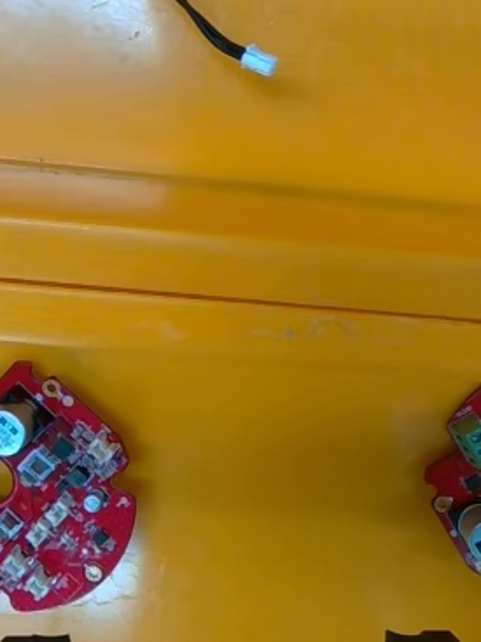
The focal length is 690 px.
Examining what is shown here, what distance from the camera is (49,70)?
20.7cm

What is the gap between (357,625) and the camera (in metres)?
0.273

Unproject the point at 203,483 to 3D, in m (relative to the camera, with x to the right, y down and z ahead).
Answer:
(-0.013, 0.060, 0.251)

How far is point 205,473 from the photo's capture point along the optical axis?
250 mm

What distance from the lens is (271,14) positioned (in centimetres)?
20.5

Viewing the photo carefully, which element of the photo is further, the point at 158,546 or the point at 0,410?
the point at 158,546

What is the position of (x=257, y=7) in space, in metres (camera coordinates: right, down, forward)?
(0.005, -0.093, 0.204)

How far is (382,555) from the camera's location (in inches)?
10.37

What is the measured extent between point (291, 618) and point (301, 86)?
199 millimetres

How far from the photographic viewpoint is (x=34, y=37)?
204 millimetres

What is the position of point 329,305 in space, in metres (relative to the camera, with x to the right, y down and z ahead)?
(0.021, -0.004, 0.165)

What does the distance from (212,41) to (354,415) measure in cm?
13.3

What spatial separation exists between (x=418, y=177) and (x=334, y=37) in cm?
5.1

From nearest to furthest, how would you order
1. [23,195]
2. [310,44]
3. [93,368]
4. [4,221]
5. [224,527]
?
[4,221] < [23,195] < [310,44] < [93,368] < [224,527]

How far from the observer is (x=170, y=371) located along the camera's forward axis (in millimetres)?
237

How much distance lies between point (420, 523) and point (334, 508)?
0.034m

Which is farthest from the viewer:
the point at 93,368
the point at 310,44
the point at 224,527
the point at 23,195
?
the point at 224,527

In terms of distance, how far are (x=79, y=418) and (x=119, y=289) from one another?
0.083 metres

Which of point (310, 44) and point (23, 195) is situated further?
point (310, 44)

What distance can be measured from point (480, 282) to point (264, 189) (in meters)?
0.080

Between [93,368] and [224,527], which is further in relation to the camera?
[224,527]

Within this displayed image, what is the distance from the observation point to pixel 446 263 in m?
0.164

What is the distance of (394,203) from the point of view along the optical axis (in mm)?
223
